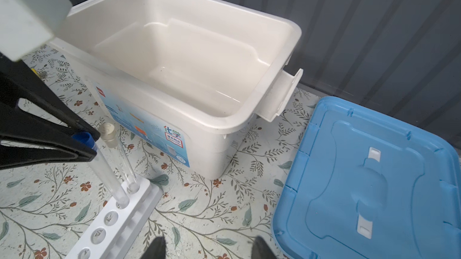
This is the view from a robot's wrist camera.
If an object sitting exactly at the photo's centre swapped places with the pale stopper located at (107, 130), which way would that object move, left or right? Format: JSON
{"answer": "left"}
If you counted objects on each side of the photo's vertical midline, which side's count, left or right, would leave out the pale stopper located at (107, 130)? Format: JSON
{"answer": "right"}
